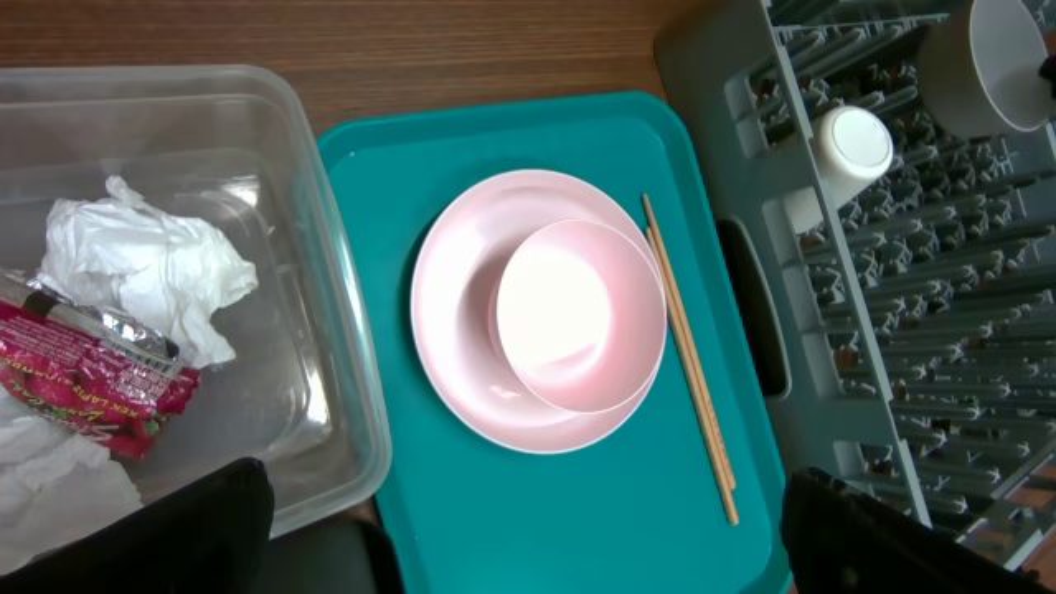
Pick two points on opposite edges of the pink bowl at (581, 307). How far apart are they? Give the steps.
Physical size: about 12.2 cm
Edges: (580, 221), (580, 411)
Size in pixels = 411 - 221 = 190 px
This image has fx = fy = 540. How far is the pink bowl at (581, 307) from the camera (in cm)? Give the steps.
Depth = focal length * physical size / size in pixels = 540 * 12.2 / 190 = 34.7 cm
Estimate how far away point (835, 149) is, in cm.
35.8
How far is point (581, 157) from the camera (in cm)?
40.2
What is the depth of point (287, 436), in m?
0.30
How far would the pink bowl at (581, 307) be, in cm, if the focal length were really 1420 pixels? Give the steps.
Depth = focal length * physical size / size in pixels = 1420 * 12.2 / 190 = 91.2 cm
